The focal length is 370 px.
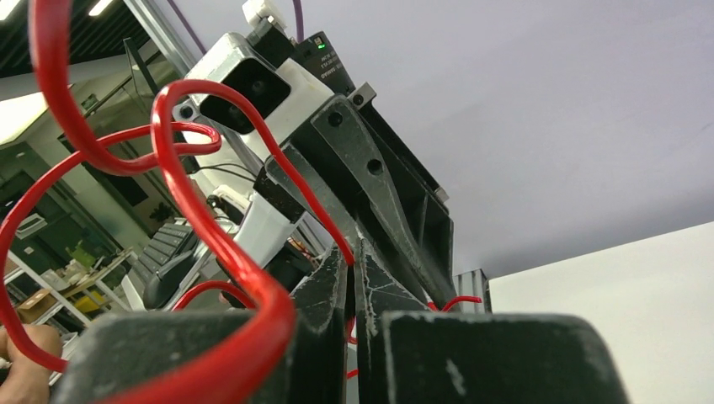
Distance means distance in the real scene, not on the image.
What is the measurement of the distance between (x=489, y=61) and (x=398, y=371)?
621mm

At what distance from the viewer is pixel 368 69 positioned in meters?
0.62

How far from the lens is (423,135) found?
65.3cm

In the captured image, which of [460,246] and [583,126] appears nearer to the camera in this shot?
[583,126]

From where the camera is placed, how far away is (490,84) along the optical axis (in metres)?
0.58

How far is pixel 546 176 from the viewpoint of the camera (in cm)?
63.8

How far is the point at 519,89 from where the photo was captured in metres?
0.58

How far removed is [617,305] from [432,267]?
20.64 inches

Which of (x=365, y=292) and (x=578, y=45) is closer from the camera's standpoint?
(x=365, y=292)

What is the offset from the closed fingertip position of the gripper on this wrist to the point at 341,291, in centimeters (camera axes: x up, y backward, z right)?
(-0.5, 5.9, -0.2)

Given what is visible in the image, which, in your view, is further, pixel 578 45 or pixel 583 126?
pixel 583 126

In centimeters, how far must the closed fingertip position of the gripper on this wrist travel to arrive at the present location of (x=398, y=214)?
3.8

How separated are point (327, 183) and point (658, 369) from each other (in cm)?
51.2

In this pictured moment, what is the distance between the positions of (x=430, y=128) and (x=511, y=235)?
0.885 ft

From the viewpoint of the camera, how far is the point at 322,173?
198 mm

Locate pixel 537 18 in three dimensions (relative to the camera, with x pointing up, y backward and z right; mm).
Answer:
(269, -525, 266)

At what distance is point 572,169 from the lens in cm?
62.2

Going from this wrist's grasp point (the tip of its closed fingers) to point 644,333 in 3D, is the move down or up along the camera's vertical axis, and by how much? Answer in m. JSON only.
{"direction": "down", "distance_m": 0.160}

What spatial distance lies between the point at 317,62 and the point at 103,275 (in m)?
5.00

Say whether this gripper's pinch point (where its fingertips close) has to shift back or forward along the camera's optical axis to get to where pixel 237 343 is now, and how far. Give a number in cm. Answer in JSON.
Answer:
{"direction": "back", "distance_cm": 11.7}

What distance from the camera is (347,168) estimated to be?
0.638ft

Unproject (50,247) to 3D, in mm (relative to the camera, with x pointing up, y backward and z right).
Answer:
(-508, -4190, -3546)

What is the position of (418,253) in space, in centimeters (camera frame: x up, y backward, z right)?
(-2.4, -17.0, 3.0)

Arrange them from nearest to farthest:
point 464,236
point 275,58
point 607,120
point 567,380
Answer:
point 567,380, point 275,58, point 607,120, point 464,236

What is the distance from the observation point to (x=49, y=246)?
4192 millimetres

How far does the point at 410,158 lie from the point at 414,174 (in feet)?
0.04

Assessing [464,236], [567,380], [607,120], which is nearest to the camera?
[567,380]
